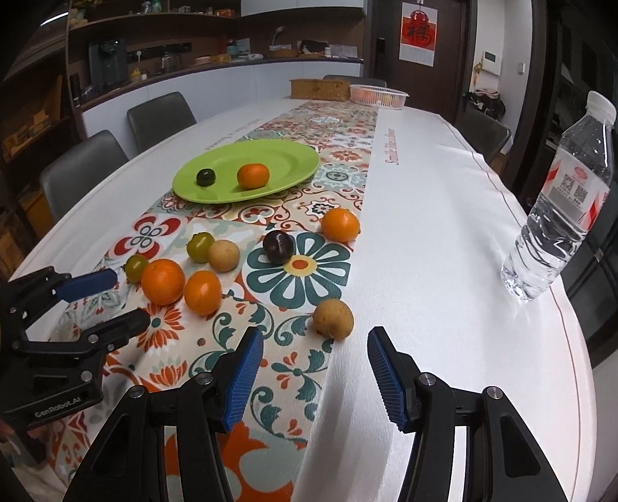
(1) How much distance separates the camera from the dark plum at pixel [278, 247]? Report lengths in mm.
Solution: The depth is 201 mm.
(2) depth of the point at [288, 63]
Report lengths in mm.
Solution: Around 1563 mm.
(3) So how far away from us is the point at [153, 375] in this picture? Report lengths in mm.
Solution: Looks like 134 mm.
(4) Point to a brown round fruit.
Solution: [334, 319]
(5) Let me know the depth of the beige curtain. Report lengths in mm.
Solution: I can't tell, because I don't see any beige curtain.
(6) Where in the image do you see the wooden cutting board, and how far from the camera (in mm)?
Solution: This image doesn't seem to have a wooden cutting board in it.
